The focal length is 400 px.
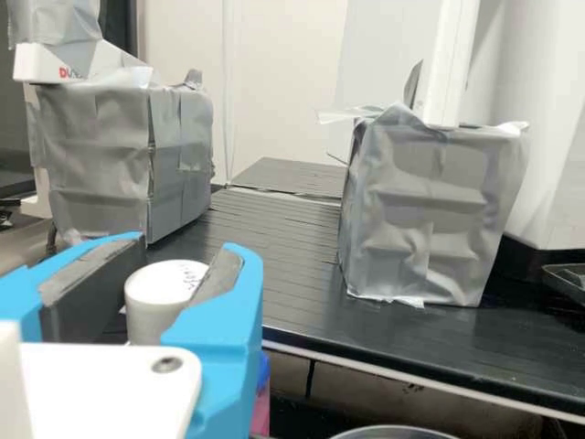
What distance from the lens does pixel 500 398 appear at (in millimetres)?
196

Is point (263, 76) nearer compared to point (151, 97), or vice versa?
point (151, 97)

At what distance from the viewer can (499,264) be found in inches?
12.35

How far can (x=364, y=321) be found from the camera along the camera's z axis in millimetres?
234

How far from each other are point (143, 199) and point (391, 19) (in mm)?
276

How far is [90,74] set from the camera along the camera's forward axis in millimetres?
302

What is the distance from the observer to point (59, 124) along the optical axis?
285mm

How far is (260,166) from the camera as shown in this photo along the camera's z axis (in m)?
0.67

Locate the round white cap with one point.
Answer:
(163, 286)

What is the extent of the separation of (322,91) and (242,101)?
19.3 centimetres

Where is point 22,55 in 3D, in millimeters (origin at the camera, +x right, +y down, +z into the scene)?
(-178, -107, 262)

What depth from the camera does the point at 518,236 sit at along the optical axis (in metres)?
0.27

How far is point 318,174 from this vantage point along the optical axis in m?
0.65

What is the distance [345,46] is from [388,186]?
0.33m

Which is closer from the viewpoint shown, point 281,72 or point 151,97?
point 151,97

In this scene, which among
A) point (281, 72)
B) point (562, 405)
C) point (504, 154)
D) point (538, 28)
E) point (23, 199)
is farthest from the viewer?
point (281, 72)

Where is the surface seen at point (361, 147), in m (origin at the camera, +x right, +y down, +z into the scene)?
(0.039, -0.043, 0.237)

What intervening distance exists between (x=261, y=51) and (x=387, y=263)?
0.79 m
